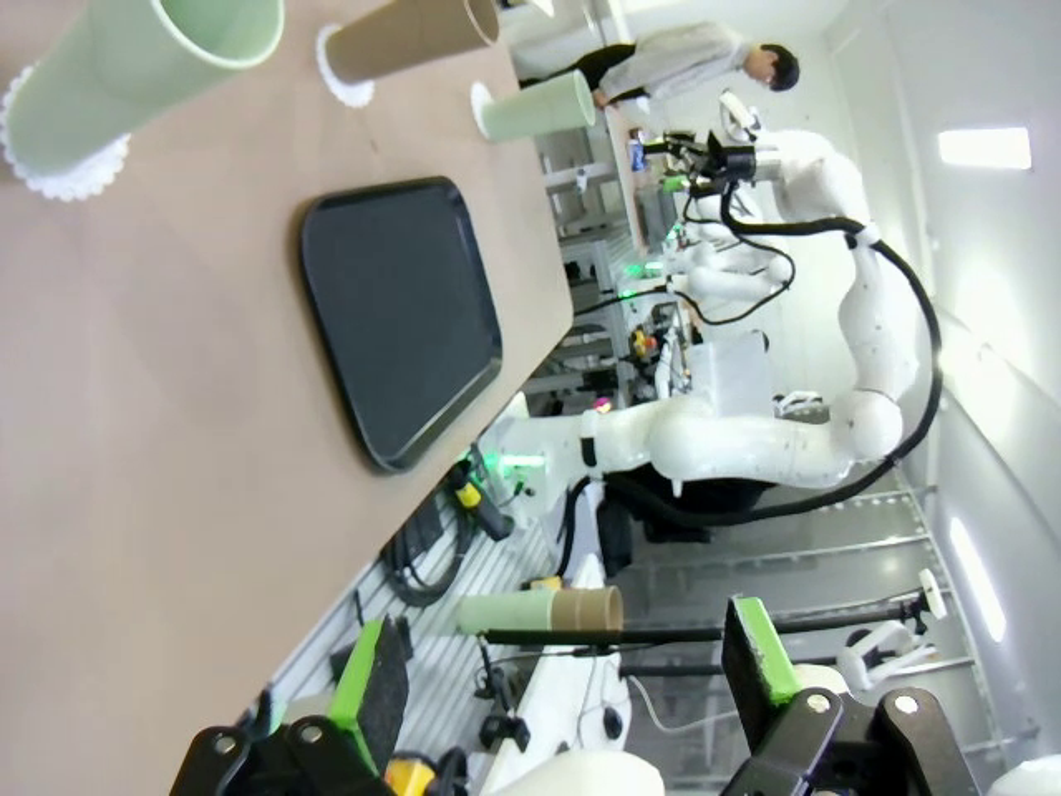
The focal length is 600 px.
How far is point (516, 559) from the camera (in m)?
1.141
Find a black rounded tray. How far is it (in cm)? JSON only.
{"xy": [406, 317], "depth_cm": 61.3}
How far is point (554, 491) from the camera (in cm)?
110.9
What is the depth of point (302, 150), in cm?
47.2
